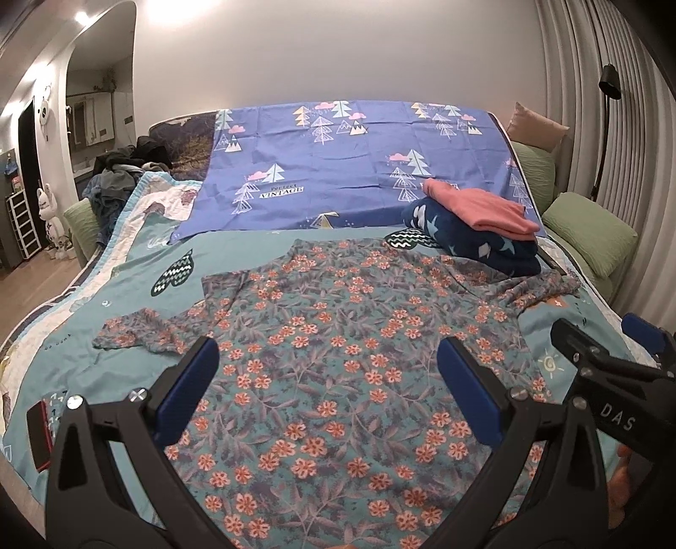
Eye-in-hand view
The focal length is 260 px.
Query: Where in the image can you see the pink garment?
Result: (482,207)
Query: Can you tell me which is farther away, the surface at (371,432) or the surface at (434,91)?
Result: the surface at (434,91)
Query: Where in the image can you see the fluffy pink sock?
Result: I don't see the fluffy pink sock anywhere in the frame.
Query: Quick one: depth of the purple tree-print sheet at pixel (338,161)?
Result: around 98.9 cm
